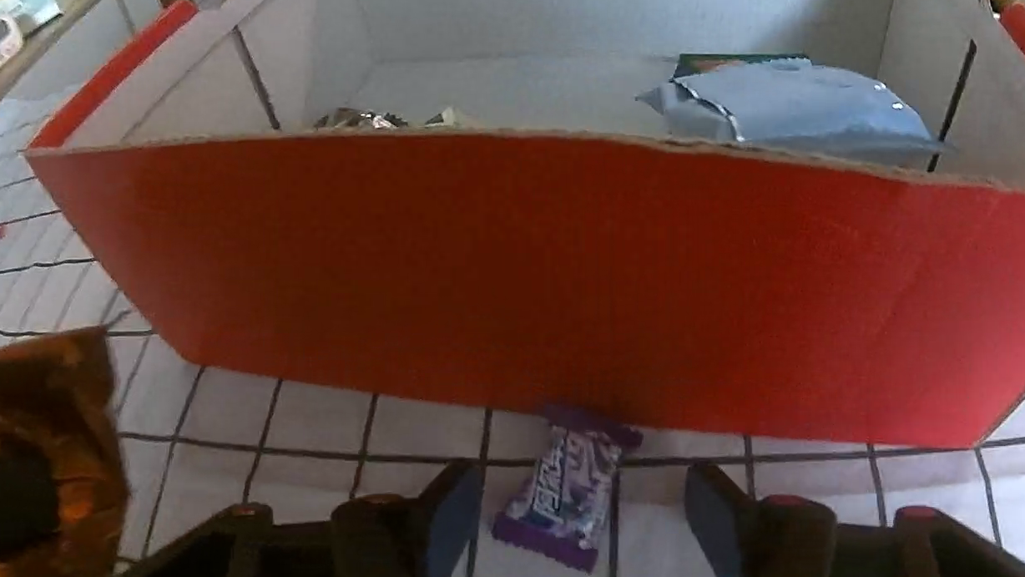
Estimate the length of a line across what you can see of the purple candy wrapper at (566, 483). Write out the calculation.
Real size ≈ 4.0 cm
Endpoints: (541, 553), (592, 414)
Size in the image = sqrt((592 - 541)^2 + (553 - 414)^2) = 148 px
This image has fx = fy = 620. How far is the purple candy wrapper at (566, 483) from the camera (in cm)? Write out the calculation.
Depth = focal length * real size / size in the image = 620 * 4.0 / 148 = 16.8 cm
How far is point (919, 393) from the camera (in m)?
0.14
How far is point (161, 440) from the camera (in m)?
0.18
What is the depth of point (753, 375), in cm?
14.2
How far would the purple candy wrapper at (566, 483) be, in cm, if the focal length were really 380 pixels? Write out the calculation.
Depth = focal length * real size / size in the image = 380 * 4.0 / 148 = 10.3 cm
